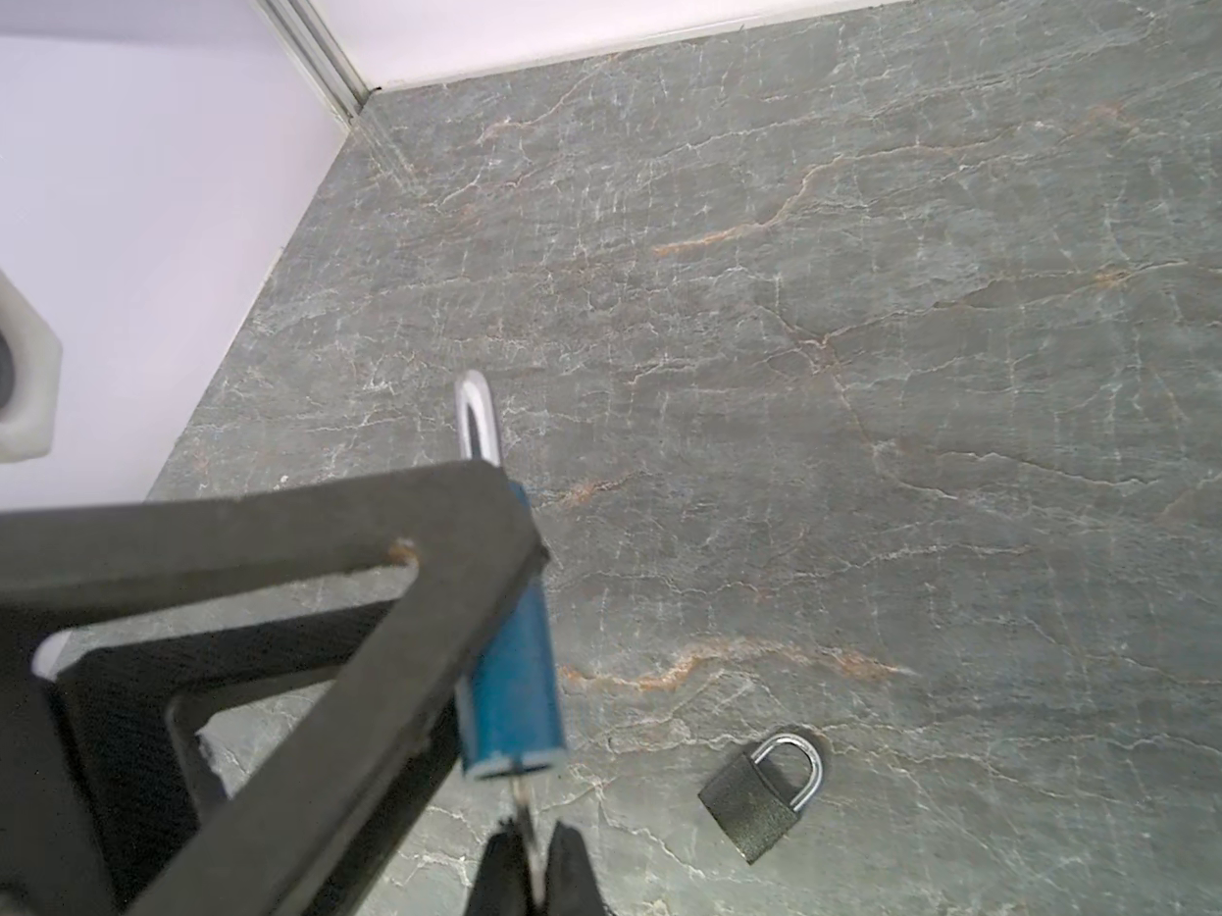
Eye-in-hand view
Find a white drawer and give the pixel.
not in view
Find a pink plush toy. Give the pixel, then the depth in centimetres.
not in this picture
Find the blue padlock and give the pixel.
x=513, y=679
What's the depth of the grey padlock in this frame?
about 27.7 centimetres
